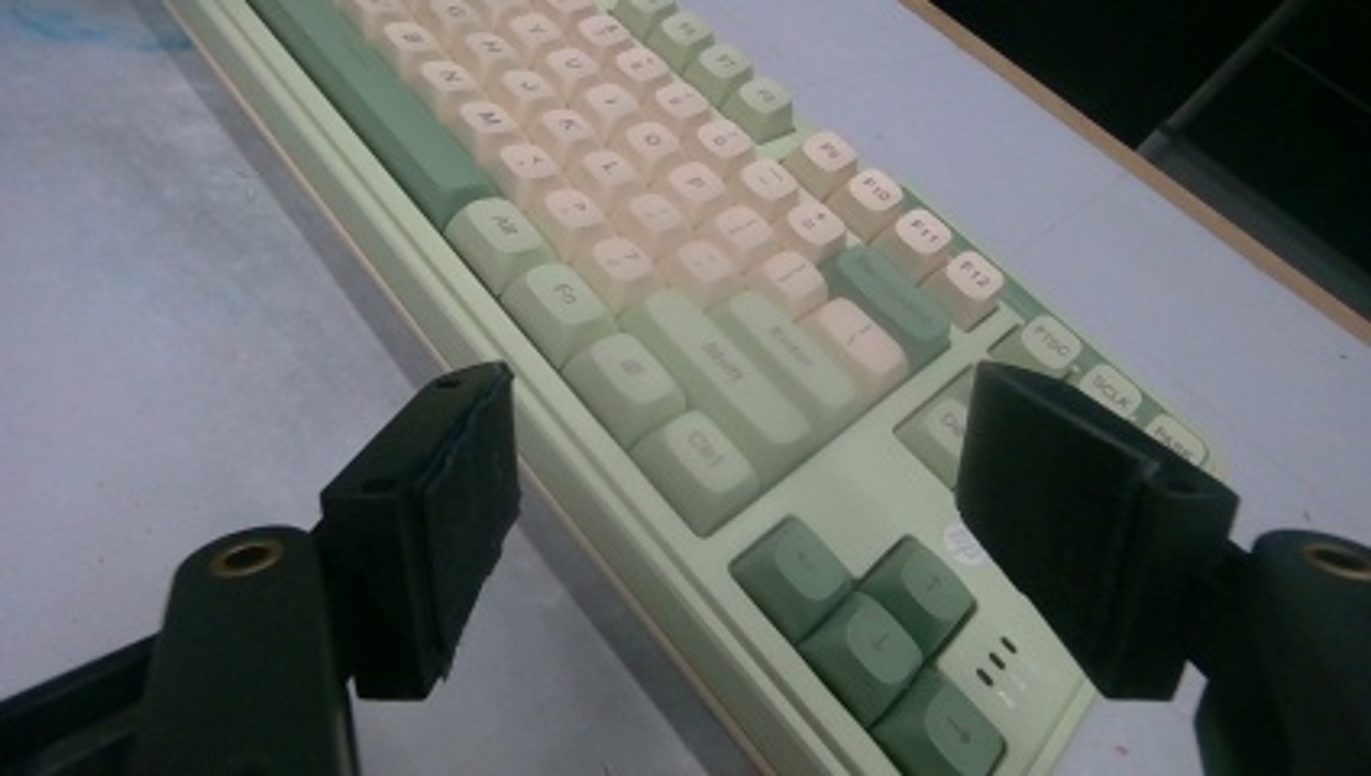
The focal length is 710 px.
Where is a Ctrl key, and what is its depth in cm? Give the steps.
Location: (696, 467)
Edge pixels: (662, 427), (735, 513)
Size in the image = sqrt((735 - 662)^2 + (513 - 427)^2) = 113 px
Actual size ≈ 2.2 cm
Depth = focal length * actual size / size in the image = 710 * 2.2 / 113 = 13.8 cm
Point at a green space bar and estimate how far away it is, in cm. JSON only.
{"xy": [441, 176], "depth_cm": 16.6}
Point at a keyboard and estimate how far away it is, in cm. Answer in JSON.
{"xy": [615, 231], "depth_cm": 17.4}
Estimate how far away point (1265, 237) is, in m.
1.337
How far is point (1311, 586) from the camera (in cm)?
6.0
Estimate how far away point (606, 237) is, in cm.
17.0
